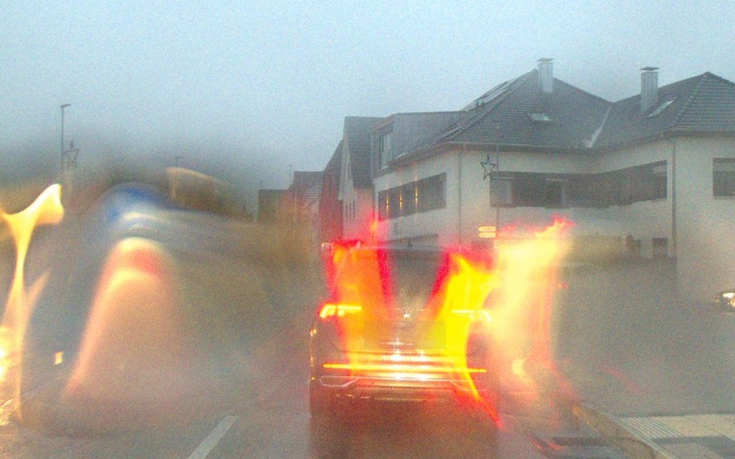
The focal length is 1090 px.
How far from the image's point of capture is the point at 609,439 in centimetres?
958

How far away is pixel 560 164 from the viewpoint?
56.2 metres

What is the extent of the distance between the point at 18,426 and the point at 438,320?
391 centimetres

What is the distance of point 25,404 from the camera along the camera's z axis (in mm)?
10762

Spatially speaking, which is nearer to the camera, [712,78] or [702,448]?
[702,448]

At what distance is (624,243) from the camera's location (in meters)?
53.5

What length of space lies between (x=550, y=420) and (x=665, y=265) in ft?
131

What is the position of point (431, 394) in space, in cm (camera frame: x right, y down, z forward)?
(55, 136, 939)

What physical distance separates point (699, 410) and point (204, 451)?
443 cm

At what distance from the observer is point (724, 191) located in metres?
48.9

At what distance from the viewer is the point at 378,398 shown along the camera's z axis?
941cm

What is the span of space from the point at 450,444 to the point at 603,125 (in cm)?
5151

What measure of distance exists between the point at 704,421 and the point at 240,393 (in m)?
4.86

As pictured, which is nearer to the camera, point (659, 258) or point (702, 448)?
point (702, 448)

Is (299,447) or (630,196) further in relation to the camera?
(630,196)

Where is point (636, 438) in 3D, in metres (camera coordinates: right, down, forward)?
(2.26, 1.68, 9.05)

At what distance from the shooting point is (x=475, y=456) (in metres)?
8.72

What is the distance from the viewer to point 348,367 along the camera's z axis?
31.1 ft

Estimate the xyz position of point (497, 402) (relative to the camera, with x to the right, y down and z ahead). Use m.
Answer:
(1.14, 1.44, 9.45)

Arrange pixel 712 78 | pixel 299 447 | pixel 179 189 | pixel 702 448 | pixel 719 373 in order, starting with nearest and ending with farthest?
1. pixel 702 448
2. pixel 299 447
3. pixel 179 189
4. pixel 719 373
5. pixel 712 78

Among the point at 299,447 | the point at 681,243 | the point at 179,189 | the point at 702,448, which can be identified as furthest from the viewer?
the point at 681,243

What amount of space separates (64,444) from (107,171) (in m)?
3.05

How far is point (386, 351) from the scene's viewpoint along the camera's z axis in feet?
31.1
